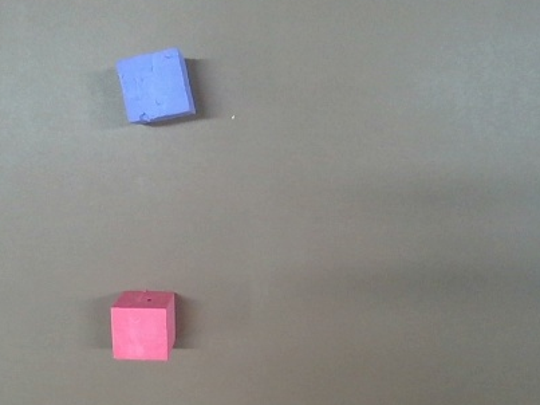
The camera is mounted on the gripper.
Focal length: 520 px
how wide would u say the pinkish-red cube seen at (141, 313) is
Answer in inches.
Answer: Close to 2.6 inches.
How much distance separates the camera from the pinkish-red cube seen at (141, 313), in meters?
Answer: It's roughly 0.550 meters from the lens.
